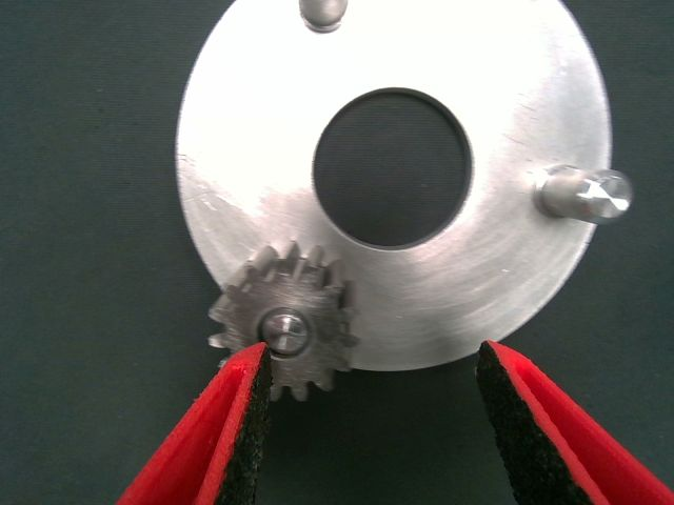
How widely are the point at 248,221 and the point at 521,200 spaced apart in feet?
0.284

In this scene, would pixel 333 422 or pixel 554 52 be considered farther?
pixel 333 422

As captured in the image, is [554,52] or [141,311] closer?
[554,52]

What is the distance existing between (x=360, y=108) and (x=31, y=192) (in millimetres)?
113

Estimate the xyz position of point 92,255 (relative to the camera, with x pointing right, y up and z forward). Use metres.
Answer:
(-0.085, 0.001, 0.139)

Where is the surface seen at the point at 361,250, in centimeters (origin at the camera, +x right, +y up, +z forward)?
(0.7, 0.3, 13.1)

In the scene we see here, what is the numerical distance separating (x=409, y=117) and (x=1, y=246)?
14.5 cm

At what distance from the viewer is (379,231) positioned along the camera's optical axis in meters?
0.135

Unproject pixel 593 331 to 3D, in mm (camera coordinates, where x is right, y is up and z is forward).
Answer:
(91, -26, 144)

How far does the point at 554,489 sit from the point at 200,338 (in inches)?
4.64

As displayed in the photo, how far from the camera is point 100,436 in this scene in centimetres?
15.5

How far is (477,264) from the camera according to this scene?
0.433 ft

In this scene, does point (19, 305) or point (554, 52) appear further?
point (19, 305)

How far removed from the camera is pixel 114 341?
146mm

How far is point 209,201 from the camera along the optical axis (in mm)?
127

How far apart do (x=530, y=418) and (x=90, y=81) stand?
15.2 cm

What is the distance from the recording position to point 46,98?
0.129 meters

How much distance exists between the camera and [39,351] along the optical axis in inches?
5.81

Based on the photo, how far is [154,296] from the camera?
0.466ft

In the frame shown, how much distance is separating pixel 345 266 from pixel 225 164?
1.94 inches

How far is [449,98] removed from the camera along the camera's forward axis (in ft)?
0.397
